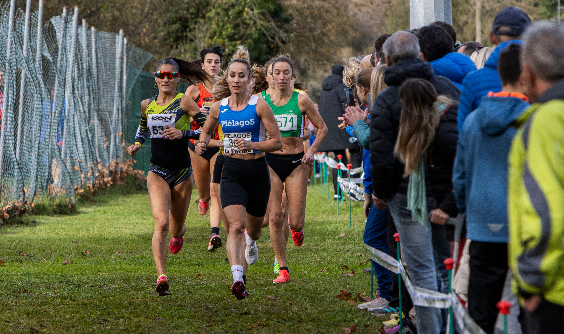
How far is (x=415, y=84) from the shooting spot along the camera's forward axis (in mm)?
7340

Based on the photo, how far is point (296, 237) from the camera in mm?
14922

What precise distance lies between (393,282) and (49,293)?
358cm

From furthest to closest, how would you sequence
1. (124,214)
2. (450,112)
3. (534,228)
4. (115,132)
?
(115,132), (124,214), (450,112), (534,228)

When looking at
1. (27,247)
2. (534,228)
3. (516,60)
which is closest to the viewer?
(534,228)

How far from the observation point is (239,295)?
10.4 metres

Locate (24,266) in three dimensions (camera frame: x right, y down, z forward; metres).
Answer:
(-3.01, 1.16, 14.54)

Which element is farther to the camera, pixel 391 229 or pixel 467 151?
pixel 391 229

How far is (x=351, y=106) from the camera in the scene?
9805mm

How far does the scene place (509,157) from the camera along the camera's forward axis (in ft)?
16.7

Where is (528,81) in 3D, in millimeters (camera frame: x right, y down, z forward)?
(928, -321, 4676)

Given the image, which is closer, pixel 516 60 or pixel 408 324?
pixel 516 60

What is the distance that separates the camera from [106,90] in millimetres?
31531

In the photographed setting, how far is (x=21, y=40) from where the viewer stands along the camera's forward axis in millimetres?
21187

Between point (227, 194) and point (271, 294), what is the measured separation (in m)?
1.14

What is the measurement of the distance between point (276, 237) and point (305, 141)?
23.3 ft

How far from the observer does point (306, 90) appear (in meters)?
16.8

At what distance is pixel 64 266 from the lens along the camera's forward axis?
14.8 m

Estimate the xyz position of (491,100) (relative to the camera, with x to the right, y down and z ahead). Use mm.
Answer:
(977, -309, 5812)

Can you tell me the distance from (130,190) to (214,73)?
1535 cm

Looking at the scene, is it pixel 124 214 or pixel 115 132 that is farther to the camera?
pixel 115 132

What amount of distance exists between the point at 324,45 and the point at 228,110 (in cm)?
4359

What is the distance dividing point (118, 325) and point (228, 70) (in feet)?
10.0
